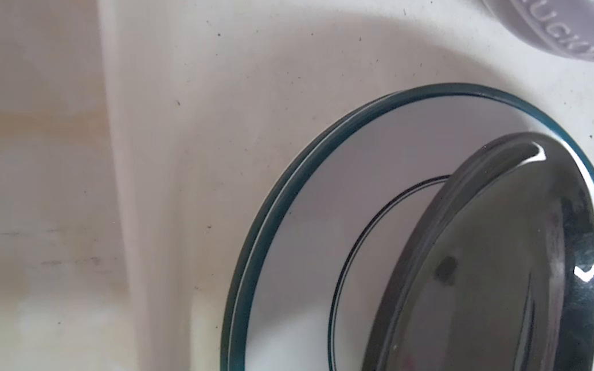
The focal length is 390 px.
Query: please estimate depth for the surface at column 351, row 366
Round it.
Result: 14 cm
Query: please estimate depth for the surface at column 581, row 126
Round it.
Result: 18 cm
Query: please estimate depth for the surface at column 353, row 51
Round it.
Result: 15 cm
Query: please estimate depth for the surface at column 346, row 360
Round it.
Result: 14 cm
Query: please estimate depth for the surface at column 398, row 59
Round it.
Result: 15 cm
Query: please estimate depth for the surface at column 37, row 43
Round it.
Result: 13 cm
